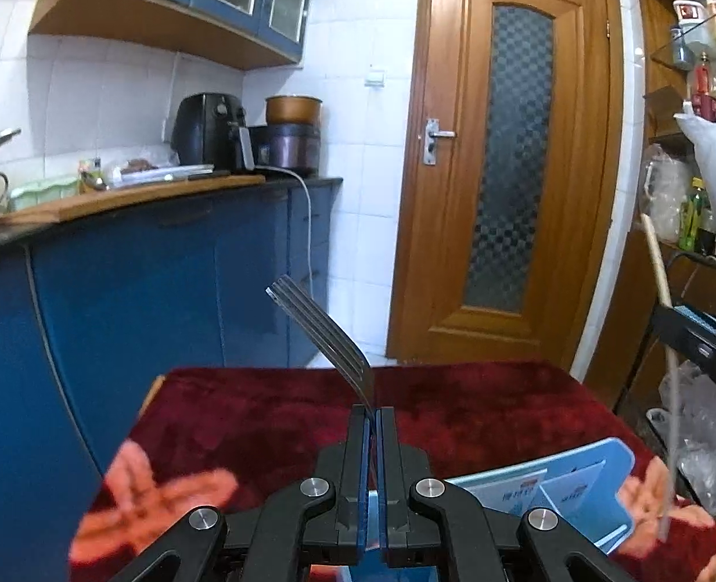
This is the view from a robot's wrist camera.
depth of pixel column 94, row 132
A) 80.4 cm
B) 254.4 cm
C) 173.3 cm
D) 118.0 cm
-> A)
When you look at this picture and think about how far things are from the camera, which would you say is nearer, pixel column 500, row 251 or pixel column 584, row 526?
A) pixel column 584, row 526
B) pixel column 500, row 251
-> A)
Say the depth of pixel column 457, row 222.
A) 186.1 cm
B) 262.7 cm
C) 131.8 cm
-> C)
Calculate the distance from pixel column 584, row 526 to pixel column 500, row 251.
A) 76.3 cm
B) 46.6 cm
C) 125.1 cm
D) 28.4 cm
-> C)
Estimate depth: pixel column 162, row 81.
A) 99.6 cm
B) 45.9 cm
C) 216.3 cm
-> A)
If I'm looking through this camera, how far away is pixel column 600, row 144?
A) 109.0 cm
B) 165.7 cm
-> A)
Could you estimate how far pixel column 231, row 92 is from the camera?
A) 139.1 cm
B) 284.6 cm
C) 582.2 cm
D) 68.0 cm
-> A)
